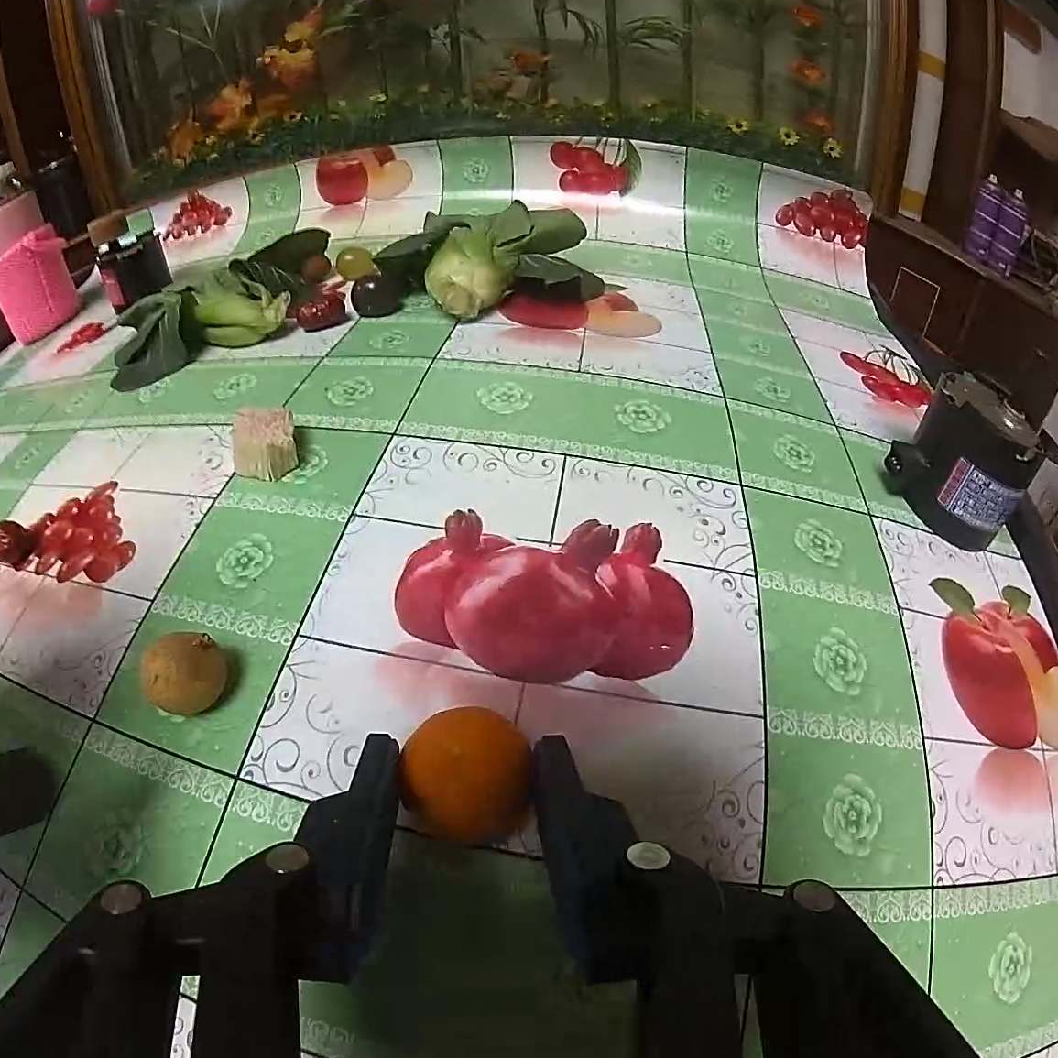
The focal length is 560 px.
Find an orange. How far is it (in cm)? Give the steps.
Position in the image: (466, 785)
Opposite edges: (466, 706), (466, 844)
Size in the image = 844 - 706 = 138 px
Real size ≈ 2.9 cm
Distance = focal length × real size / size in the image = 560 × 2.9 / 138 = 11.8 cm
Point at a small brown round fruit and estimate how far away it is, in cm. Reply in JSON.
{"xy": [184, 673], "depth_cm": 13.7}
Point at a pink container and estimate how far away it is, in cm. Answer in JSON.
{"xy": [30, 284], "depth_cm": 33.3}
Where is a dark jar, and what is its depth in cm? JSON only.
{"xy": [134, 266], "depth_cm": 33.1}
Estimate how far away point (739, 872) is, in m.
0.113
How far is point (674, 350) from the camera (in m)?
0.250
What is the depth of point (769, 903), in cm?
6.5
